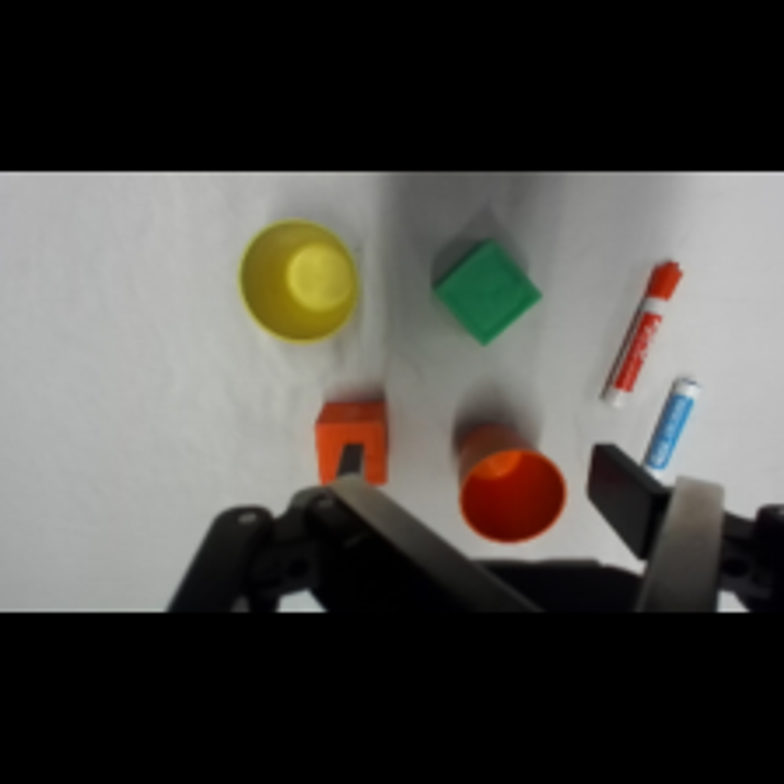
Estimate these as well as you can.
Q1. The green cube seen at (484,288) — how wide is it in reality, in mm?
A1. Approx. 54 mm

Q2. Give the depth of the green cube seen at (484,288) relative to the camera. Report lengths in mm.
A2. Approx. 307 mm

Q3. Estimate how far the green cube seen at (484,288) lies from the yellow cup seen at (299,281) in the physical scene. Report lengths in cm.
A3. Approx. 15.3 cm

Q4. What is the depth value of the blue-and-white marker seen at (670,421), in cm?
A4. Approx. 37.2 cm

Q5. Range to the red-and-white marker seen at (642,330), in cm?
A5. Approx. 35.0 cm

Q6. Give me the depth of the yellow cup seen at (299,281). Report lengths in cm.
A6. Approx. 35.3 cm

